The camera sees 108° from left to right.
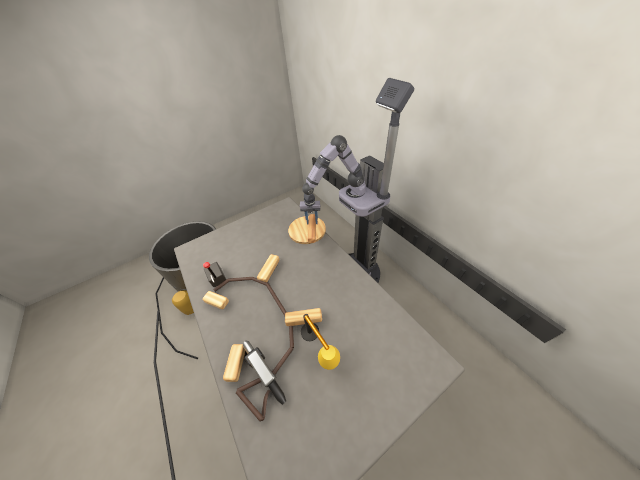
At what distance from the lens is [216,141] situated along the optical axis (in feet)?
8.28

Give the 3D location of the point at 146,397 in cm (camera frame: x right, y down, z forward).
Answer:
(-131.8, 119.6, 178.5)

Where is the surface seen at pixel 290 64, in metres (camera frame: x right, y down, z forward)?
(-0.303, -1.802, 2.414)

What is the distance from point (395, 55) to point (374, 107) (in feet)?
1.16

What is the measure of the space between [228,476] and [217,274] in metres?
1.26

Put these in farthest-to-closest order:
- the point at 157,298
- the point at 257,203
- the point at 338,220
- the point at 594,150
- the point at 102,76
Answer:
the point at 257,203
the point at 338,220
the point at 157,298
the point at 102,76
the point at 594,150

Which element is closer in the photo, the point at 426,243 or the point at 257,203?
the point at 426,243

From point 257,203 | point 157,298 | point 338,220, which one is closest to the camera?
point 157,298

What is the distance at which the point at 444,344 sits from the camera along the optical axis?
1.89 m

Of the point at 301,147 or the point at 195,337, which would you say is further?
the point at 301,147

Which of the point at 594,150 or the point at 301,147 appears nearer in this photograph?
the point at 594,150

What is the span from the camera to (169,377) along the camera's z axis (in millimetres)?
1869

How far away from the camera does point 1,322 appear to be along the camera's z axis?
6.984 feet

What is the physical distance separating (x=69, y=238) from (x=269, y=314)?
2.39 m

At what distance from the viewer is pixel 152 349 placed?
2.03 meters

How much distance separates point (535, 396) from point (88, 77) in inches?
156.03

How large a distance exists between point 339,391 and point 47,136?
276.4 cm

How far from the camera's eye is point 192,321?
217.9cm

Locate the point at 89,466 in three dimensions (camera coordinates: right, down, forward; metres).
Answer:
(-1.509, 1.483, 1.539)

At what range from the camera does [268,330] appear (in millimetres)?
1277

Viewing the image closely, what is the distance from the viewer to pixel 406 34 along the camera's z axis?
52.35 inches

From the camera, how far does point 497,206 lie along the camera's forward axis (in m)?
1.34

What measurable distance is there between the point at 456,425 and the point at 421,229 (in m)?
1.36
